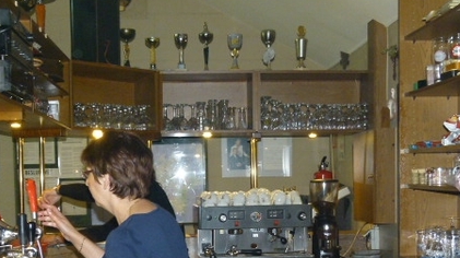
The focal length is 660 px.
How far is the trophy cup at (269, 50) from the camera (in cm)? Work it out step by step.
Edge pixels: (268, 28), (268, 67)
Actual size ~ 25.8 cm
Size in pixels = 67 - 28 = 39 px
Depth = focal length * actual size / size in pixels = 660 * 25.8 / 39 = 436.6 cm
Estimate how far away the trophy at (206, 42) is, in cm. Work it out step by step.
Edge pixels: (205, 22), (206, 70)
Actual size ~ 31.7 cm
Size in pixels = sqrt((206 - 205)**2 + (70 - 22)**2) = 48 px
Depth = focal length * actual size / size in pixels = 660 * 31.7 / 48 = 435.9 cm
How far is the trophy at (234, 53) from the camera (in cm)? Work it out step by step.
Edge pixels: (235, 32), (235, 68)
Actual size ~ 23.8 cm
Size in pixels = 68 - 32 = 36 px
Depth = focal length * actual size / size in pixels = 660 * 23.8 / 36 = 436.3 cm
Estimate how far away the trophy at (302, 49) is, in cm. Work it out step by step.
Edge pixels: (301, 25), (301, 68)
Actual size ~ 29.1 cm
Size in pixels = 68 - 25 = 43 px
Depth = focal length * actual size / size in pixels = 660 * 29.1 / 43 = 446.7 cm
